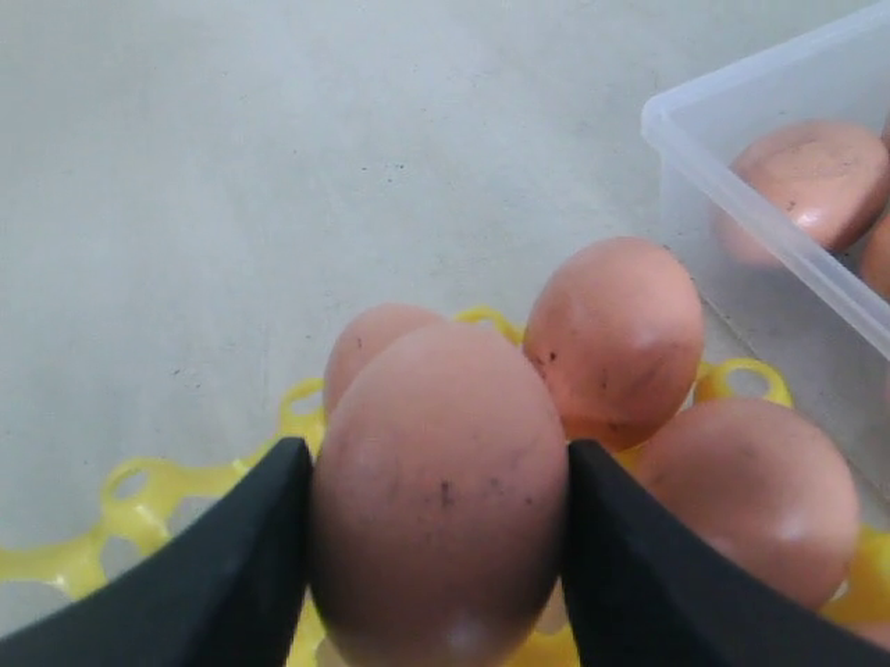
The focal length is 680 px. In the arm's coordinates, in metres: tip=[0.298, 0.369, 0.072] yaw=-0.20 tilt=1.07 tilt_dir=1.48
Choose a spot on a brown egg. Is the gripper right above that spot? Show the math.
Brown egg: at (438, 527)
Going straight down, the gripper lands at: (439, 486)
Error right in the picture: about 0.005 m
Error up in the picture: about -0.018 m
Picture right, in the arm's axes = (cos(yaw), sin(yaw)) = (cos(-0.20), sin(-0.20)) = (0.980, -0.199)
Picture up, in the arm's axes = (-sin(yaw), cos(yaw)) = (0.199, 0.980)
Move = error right * picture right + error up * picture up = 0.005 * (0.980, -0.199) + (-0.018) * (0.199, 0.980) = (0.001, -0.019) m
New position = tip + move = (0.298, 0.369) + (0.001, -0.019) = (0.299, 0.350) m
Distance to move = sqrt(0.001^2 + (-0.019)^2) = 0.019 m
Lined up (within 0.02 m)? 0.019 < 0.02, so yes
